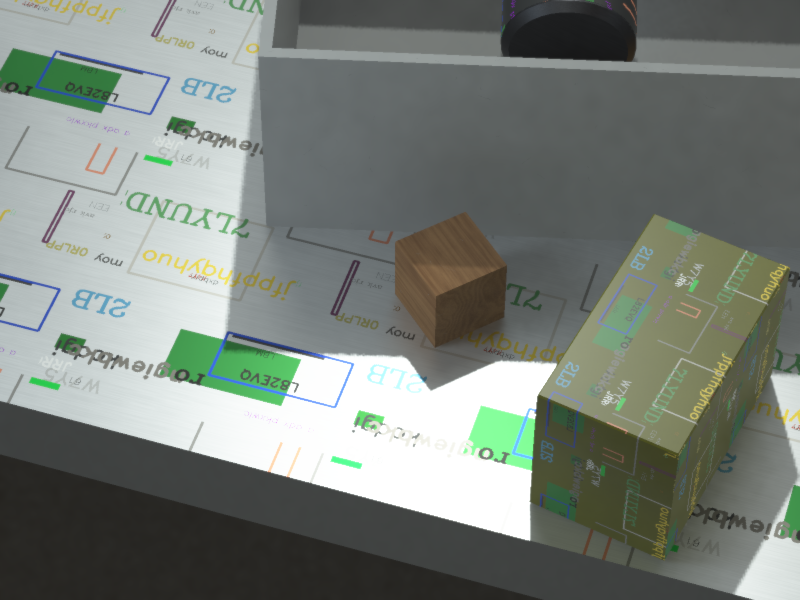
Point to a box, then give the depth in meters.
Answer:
(656, 385), 1.214 meters

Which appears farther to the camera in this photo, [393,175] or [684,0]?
[684,0]

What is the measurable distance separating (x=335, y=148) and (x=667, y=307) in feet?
0.631

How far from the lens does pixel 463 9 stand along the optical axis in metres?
1.475

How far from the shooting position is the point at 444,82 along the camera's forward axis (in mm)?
1295

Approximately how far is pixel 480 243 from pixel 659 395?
0.495ft

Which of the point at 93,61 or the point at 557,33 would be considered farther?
the point at 93,61

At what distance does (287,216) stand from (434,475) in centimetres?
16.9

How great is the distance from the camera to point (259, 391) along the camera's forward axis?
131.4cm

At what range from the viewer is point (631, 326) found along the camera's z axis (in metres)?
1.236

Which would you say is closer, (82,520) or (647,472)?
(82,520)

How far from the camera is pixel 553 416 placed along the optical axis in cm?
121.6

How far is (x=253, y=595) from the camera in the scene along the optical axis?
2.968ft

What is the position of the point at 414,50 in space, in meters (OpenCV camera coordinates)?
(0.008, -0.131, 1.455)

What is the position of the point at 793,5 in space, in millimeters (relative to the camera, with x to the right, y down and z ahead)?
(210, -157, 1478)

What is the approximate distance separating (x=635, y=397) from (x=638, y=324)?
0.136ft

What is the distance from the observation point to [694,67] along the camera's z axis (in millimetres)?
1285

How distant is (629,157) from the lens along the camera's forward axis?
1.328 metres
